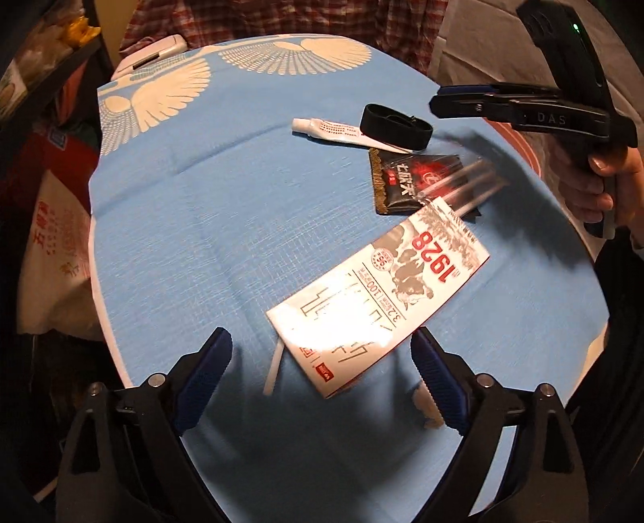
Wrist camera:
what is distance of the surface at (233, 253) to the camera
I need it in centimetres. The surface at (233, 253) sits about 15.6 centimetres away.
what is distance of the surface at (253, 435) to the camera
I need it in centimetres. The surface at (253, 435) sits about 11.2 centimetres away.
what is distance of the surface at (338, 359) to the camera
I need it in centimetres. The surface at (338, 359) sits about 10.2 centimetres away.
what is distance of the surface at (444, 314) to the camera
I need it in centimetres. The surface at (444, 314) sits about 14.9 centimetres away.
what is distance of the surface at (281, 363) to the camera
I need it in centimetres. The surface at (281, 363) sits about 13.2 centimetres away.
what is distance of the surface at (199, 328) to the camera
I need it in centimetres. The surface at (199, 328) sits about 13.4 centimetres away.
